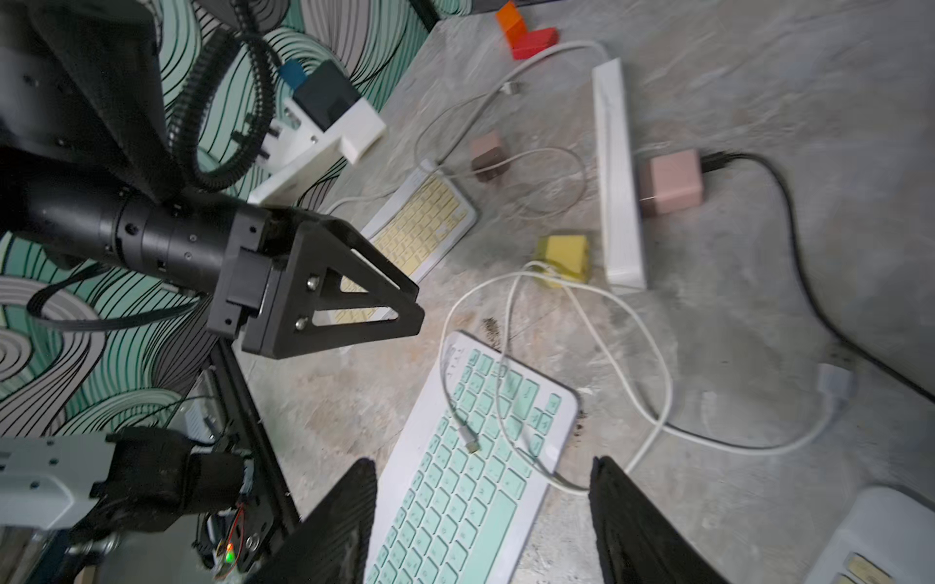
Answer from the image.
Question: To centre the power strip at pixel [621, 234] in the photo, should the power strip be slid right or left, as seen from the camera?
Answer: Left.

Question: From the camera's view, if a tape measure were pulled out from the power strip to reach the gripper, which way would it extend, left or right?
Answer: Left.

